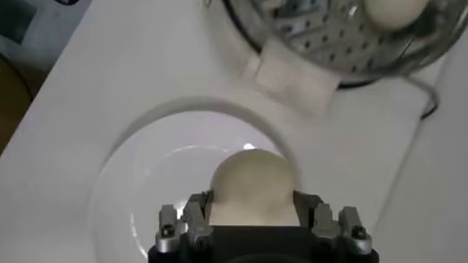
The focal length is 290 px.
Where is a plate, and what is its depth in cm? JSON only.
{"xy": [159, 169], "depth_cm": 43.5}
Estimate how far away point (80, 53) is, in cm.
41.5
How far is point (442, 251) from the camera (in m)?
0.552
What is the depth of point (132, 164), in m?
0.421
